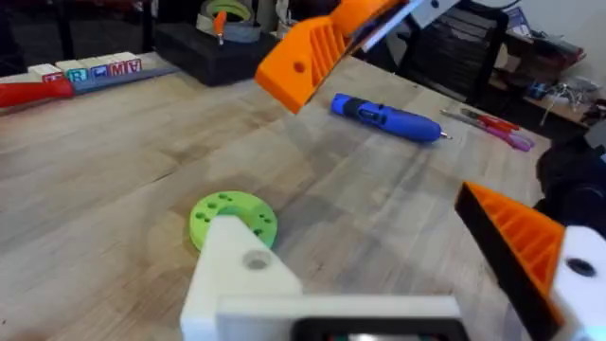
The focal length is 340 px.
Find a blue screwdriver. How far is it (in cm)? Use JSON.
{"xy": [402, 123], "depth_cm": 61.4}
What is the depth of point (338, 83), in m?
0.789
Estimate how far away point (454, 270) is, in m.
0.396
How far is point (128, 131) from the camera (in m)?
0.465
